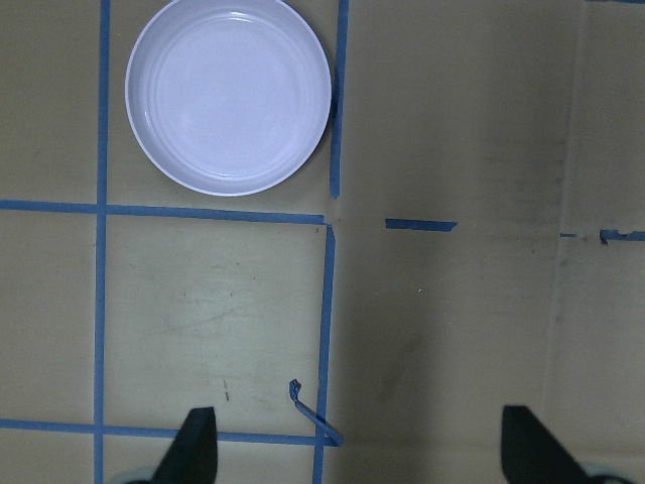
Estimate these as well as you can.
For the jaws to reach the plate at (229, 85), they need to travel 11.0 centimetres left, 18.4 centimetres up and 33.3 centimetres forward.
